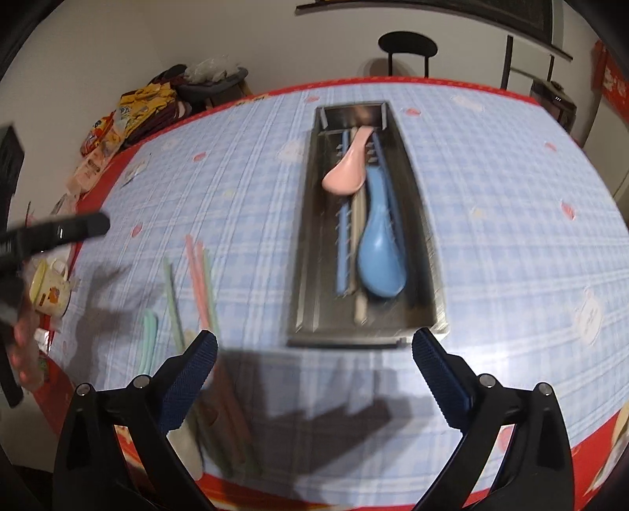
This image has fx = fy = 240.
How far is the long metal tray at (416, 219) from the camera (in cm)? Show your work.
Real size ≈ 9.6 cm
Edge pixels: (299, 225), (429, 225)
Size in pixels = 429 - 299 = 130 px
Distance = focal length * real size / size in pixels = 240 * 9.6 / 130 = 17.7 cm
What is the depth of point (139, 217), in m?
0.316
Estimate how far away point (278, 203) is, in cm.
25.4
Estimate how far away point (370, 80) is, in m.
0.381
